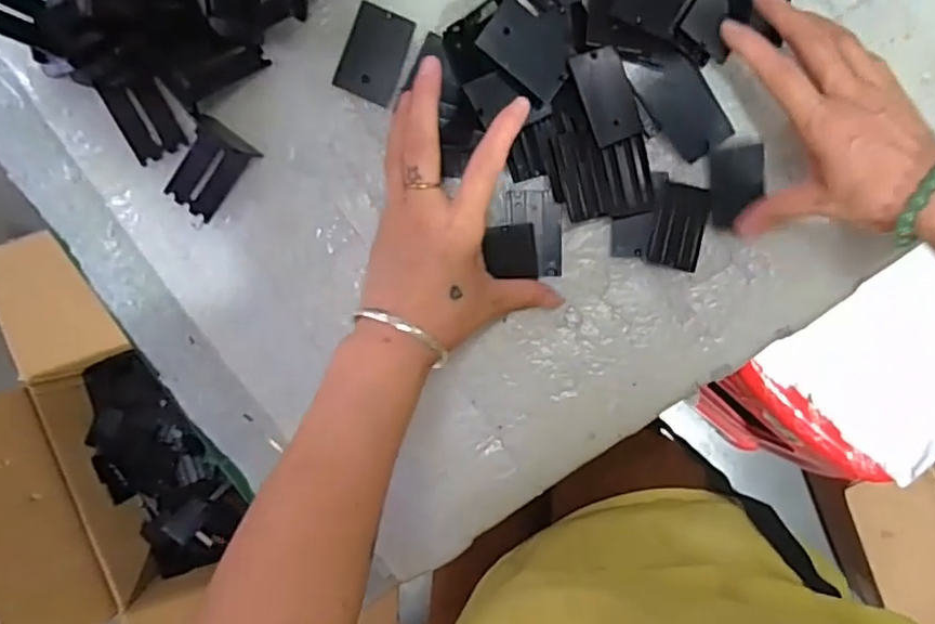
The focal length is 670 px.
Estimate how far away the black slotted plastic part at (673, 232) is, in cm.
44.6
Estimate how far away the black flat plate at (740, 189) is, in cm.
44.1
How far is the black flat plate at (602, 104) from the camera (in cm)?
41.4
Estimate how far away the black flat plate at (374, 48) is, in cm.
42.2
